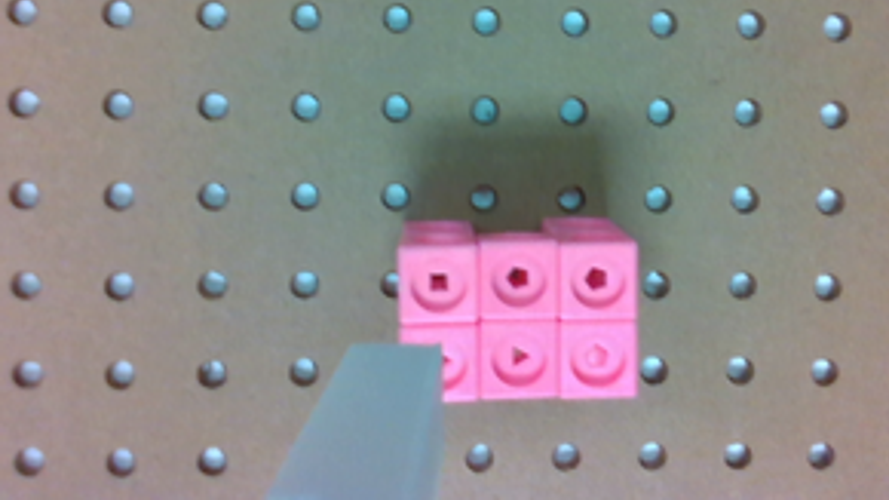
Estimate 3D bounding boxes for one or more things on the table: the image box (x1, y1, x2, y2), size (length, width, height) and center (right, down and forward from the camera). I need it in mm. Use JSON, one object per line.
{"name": "pink plastic block", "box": [399, 221, 478, 325], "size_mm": [21, 19, 40], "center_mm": [-2, 3, 252]}
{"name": "pink plastic block", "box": [543, 218, 638, 322], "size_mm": [21, 19, 40], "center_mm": [37, 2, 252]}

